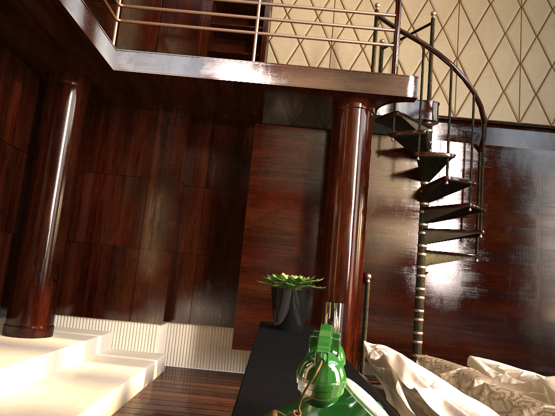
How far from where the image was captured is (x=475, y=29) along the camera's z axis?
4.64 meters

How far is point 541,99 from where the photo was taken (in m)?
4.53

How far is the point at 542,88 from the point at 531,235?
1.64 m

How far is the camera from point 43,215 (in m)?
3.40

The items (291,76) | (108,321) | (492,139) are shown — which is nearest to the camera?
(291,76)

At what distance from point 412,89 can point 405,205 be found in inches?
35.9

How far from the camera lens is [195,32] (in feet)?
13.6

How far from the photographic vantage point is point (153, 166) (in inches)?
164

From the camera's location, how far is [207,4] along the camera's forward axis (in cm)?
437

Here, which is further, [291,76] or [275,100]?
[275,100]

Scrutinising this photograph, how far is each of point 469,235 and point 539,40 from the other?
7.67 feet

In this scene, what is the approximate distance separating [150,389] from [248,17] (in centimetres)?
276

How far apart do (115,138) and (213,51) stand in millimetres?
1174

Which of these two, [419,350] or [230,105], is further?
[230,105]

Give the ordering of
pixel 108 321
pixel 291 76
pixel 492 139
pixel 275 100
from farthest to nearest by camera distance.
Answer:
pixel 492 139
pixel 108 321
pixel 275 100
pixel 291 76

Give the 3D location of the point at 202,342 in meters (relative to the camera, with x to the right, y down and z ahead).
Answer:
(-0.65, 1.18, 4.21)

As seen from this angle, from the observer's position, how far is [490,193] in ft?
12.6

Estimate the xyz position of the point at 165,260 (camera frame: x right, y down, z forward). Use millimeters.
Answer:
(-944, 441, 4052)

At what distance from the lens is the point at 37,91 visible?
367cm

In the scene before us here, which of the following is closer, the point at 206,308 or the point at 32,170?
the point at 32,170

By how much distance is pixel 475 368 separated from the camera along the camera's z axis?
66.2 inches

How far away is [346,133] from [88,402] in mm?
2370

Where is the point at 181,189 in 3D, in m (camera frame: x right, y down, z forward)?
(-0.84, -0.16, 4.24)
